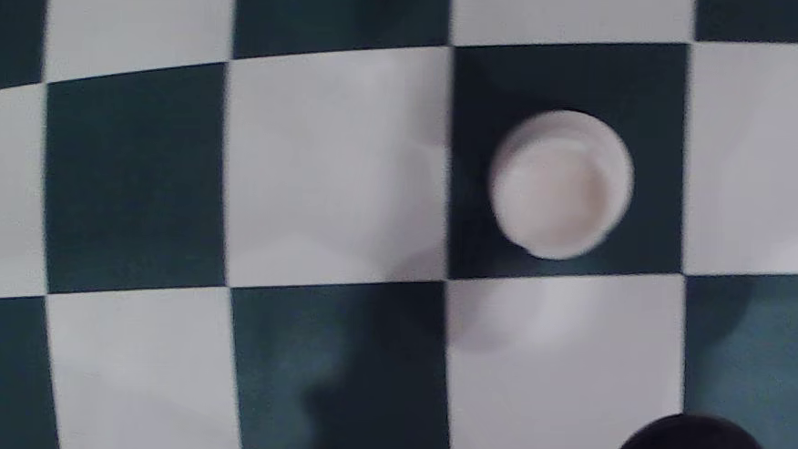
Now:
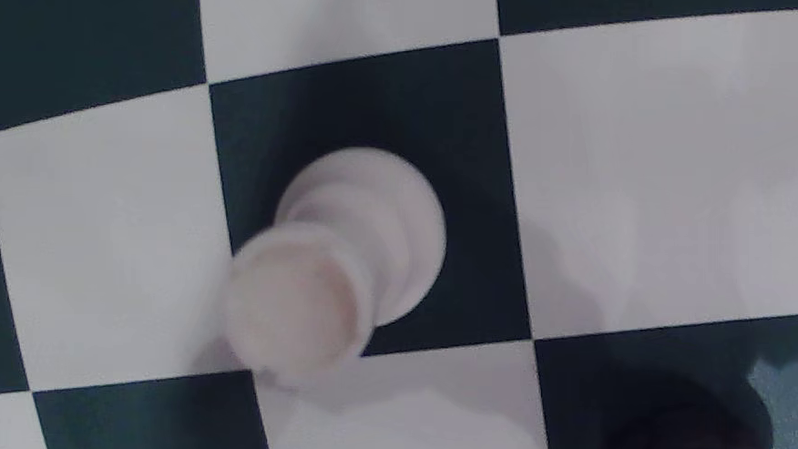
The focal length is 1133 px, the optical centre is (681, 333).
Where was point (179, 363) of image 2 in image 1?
[377, 272]
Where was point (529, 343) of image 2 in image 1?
[681, 277]
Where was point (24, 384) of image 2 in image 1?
[221, 280]
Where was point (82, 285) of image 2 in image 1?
[298, 198]
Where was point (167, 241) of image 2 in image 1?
[387, 168]
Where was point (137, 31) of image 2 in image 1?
out of view
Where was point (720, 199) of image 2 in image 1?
out of view
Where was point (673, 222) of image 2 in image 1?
out of view
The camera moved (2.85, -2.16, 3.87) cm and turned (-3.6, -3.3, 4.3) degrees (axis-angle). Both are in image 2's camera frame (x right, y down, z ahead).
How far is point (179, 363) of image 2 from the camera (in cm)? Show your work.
Match in image 1: (377, 272)
Lens distortion: too large to triangulate
Estimated depth: about 13.7 cm
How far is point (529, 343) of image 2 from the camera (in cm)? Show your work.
Match in image 1: (681, 277)
Lens distortion: small
Without the rotation = (681, 277) rotated by (3.6, 3.3, -4.3) degrees = (740, 203)
Shift in x = 740 - 529 = 211 px
Pixels from centre = 740 - 681 = 59 px
Depth = (focal length * move right - pixels from centre * move ahead) / shift = (1133 * 2.85 - 59 * 3.87) / 211 = (3229.05 - 228.33) / 211 = 3000.72 / 211 = 14.2 cm
